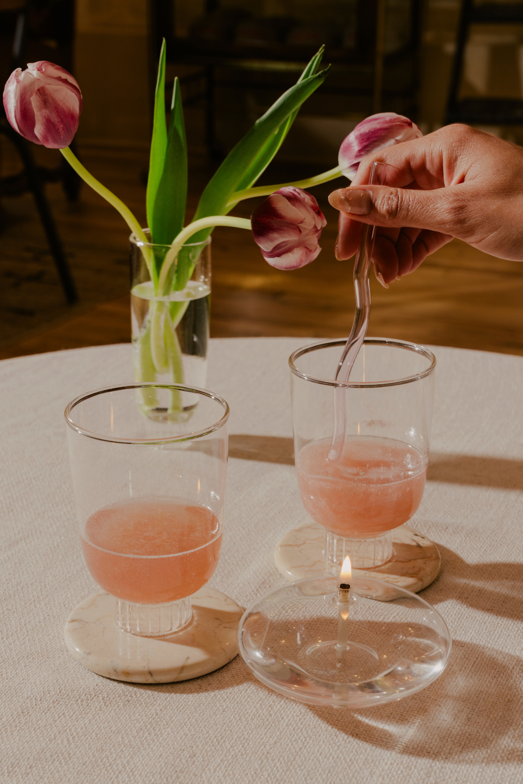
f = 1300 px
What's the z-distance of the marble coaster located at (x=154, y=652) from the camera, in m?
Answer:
The depth is 0.716 metres.
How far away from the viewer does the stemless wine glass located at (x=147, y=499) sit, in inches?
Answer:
Depth: 28.6 inches.
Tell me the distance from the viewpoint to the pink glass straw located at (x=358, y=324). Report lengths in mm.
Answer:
Somewhere near 801 millimetres.
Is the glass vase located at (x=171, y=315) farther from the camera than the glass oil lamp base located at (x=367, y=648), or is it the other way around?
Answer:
I'd go with the glass vase.
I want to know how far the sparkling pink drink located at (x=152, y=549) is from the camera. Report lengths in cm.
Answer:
I'd estimate 70.0 centimetres.
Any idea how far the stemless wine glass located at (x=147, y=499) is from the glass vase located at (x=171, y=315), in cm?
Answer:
Around 26.8 centimetres, point to point.
